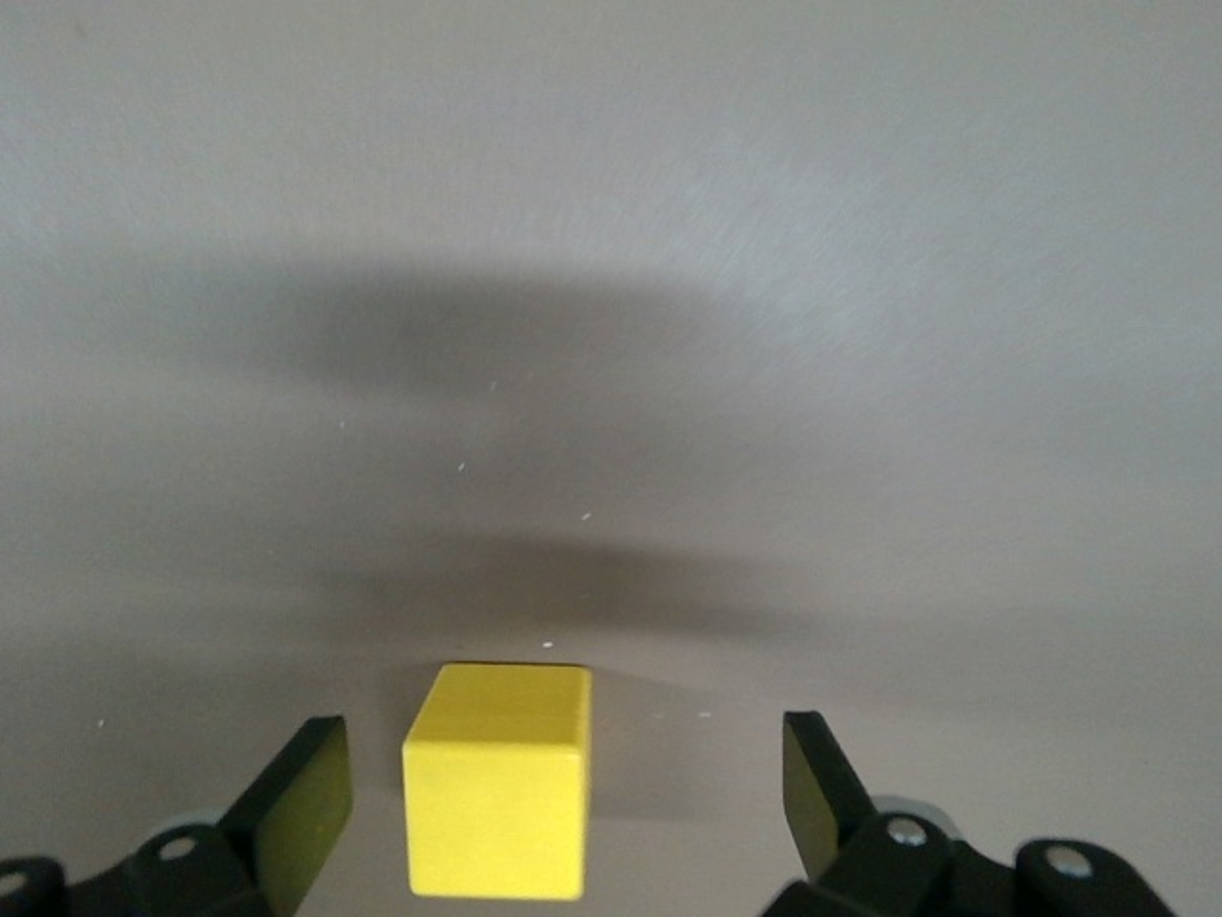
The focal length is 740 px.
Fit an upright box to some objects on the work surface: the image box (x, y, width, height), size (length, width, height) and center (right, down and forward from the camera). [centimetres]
yellow cube: [403, 663, 189, 237], [5.2, 5.1, 5.1], [-3.2, 9.8, 23.3] cm

